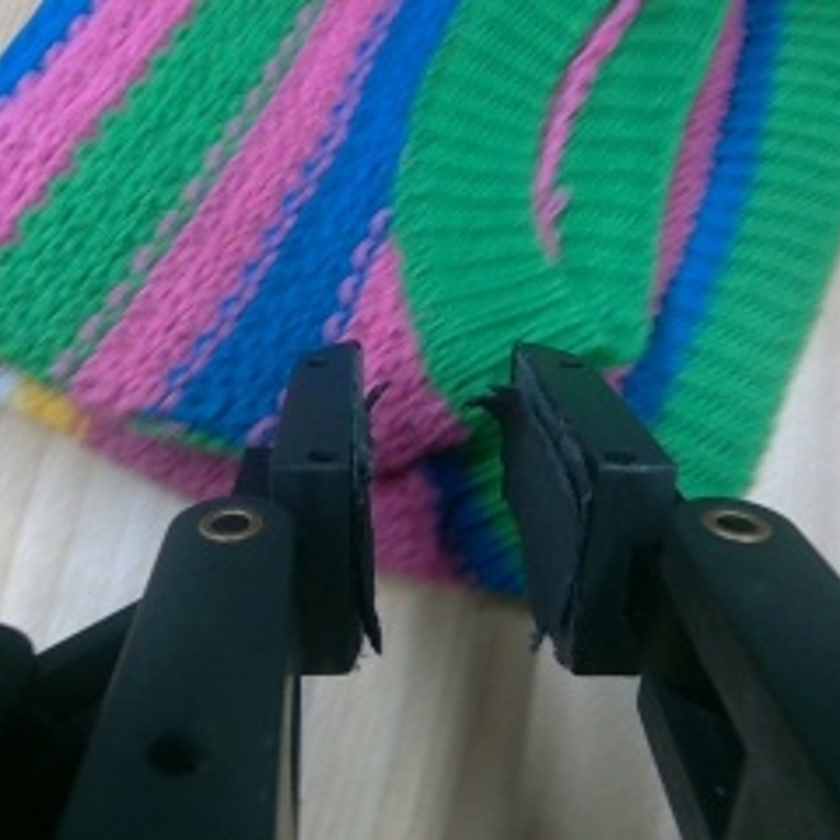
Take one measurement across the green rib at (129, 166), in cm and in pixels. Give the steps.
Physical size ≈ 1.7 cm
Edge pixels: (94, 137), (175, 204)
Size in the image = √((175 - 94)² + (204 - 137)²) = 105 px
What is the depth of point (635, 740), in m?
0.104
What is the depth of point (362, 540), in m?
0.080
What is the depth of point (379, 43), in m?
0.140
